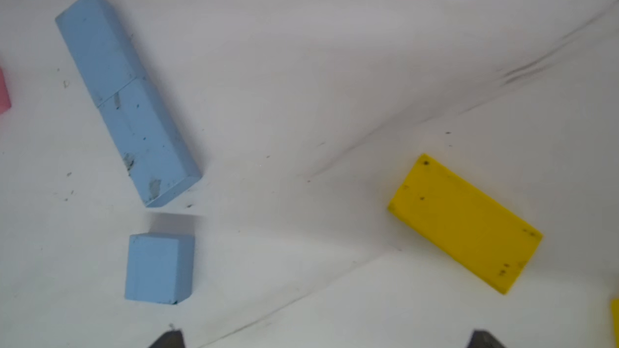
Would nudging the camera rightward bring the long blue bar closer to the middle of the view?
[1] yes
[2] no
[2]
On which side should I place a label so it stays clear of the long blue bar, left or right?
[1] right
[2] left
[1]
